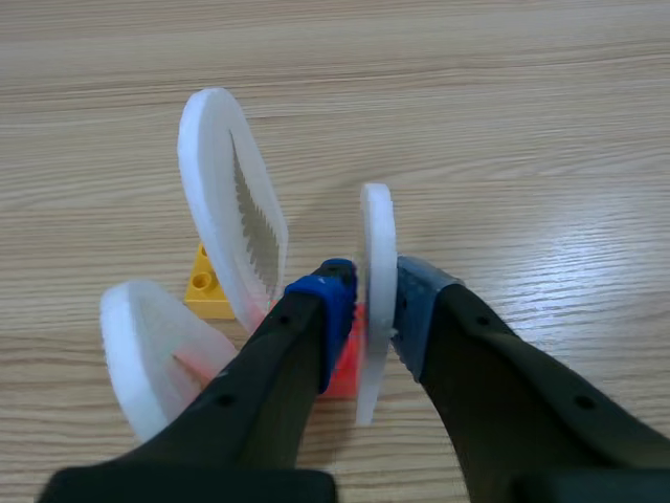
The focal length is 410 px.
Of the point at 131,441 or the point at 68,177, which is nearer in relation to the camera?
the point at 131,441

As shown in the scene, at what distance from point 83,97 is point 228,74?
9.9 centimetres

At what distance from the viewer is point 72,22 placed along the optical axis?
0.324 meters

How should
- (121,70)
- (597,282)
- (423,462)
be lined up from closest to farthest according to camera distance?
(423,462), (597,282), (121,70)

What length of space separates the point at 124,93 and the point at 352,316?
237 millimetres

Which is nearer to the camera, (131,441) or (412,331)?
(412,331)

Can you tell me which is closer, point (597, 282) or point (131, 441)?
point (131, 441)

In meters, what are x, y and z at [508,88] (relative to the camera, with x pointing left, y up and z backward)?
(-0.109, 0.111, -0.264)

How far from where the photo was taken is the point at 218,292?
18.0 centimetres

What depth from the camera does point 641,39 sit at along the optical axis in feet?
0.940

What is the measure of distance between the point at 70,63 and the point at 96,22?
0.052 meters

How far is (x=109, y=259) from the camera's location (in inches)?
8.26

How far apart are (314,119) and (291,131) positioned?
0.66 inches

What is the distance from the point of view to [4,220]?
225 millimetres

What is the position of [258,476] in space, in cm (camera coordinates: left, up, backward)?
(1.1, -2.9, -5.5)

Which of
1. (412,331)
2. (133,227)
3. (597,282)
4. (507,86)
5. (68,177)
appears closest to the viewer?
(412,331)

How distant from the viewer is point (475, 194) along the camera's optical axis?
0.725 feet

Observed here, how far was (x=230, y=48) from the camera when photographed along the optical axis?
0.297 meters

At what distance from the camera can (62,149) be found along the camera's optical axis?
25.2 centimetres

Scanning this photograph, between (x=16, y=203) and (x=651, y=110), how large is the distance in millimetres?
380

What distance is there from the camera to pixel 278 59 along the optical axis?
0.288 metres

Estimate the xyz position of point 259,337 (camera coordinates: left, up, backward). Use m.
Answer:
(0.019, -0.019, -0.099)

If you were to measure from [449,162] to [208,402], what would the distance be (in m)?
0.196
